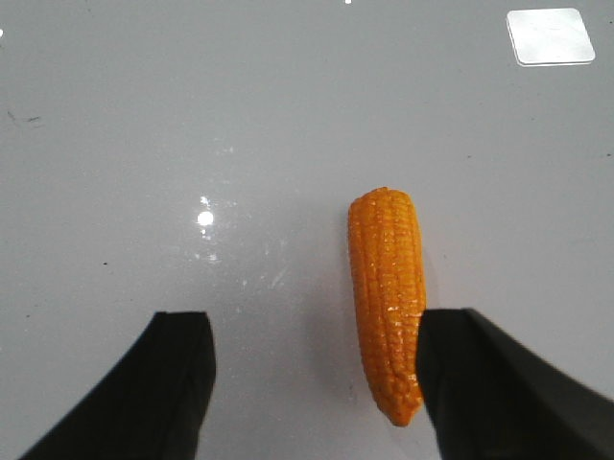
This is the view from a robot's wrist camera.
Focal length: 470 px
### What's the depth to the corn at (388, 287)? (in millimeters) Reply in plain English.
Along the camera's viewing axis, the corn at (388, 287) is 263 millimeters out.

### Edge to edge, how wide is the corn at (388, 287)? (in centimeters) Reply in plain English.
Width-wise, the corn at (388, 287) comes in at 3.9 centimeters.

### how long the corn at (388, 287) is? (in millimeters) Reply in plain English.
The span of the corn at (388, 287) along its longest direction is 135 millimeters.

